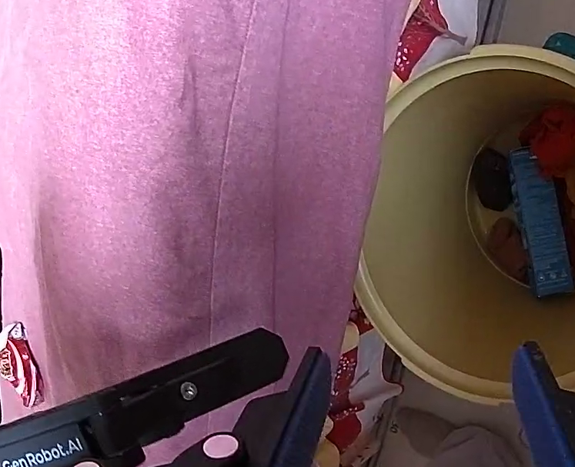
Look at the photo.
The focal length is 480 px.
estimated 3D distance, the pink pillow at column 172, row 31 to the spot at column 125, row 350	18.4 centimeters
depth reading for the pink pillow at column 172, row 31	21.0 centimeters
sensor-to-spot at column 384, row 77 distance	31.3 centimeters
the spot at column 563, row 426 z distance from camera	7.5 centimeters
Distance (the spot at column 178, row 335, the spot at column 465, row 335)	28.4 centimeters
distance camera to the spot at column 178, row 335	28.0 centimeters
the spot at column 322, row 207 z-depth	33.0 centimeters
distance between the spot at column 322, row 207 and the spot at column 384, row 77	10.0 centimeters
